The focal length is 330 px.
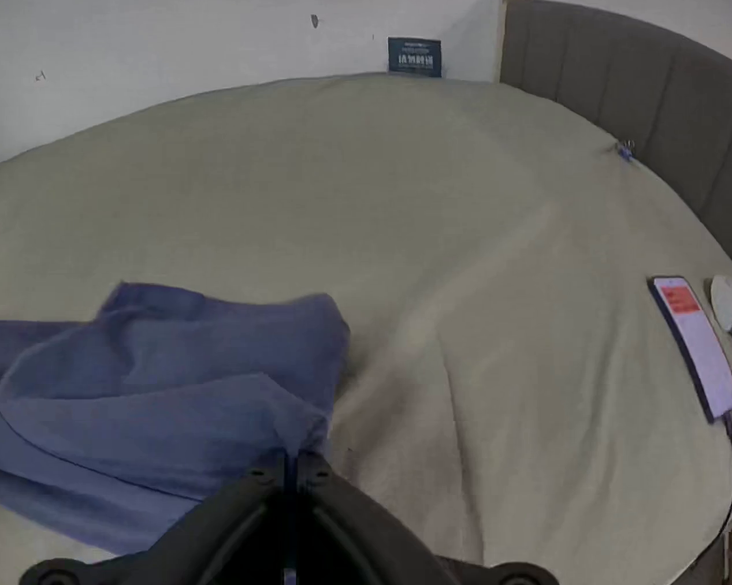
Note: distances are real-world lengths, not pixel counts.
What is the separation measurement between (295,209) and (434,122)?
0.33 metres

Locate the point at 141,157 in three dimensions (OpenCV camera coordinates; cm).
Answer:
(-36.5, -24.0, 43.6)

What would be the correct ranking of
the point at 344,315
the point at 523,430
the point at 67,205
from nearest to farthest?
the point at 523,430, the point at 344,315, the point at 67,205

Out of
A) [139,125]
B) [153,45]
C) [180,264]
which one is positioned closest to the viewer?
[180,264]

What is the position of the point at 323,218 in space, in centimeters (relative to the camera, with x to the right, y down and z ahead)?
(-3.8, -7.0, 30.2)

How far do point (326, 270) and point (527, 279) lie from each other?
168 mm

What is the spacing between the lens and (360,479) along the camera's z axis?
16.0cm

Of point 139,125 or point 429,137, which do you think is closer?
point 429,137

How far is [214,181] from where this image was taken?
0.35m

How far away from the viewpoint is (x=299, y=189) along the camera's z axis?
1.109 feet

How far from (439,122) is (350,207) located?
0.31 m

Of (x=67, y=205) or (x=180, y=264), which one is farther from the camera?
(x=67, y=205)

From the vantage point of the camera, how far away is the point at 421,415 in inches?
7.28

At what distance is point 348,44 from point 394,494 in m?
1.11

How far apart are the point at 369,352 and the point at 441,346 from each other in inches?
1.92

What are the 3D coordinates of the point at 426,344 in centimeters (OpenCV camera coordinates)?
(4.1, 3.4, 21.7)

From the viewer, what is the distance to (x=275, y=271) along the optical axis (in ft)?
0.83

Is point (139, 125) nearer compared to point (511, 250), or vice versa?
point (511, 250)

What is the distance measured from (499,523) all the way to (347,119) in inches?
21.63

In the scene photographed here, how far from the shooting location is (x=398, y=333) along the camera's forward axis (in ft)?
0.73

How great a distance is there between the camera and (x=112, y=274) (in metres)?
0.25

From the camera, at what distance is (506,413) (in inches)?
7.37

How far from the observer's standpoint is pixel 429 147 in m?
0.42
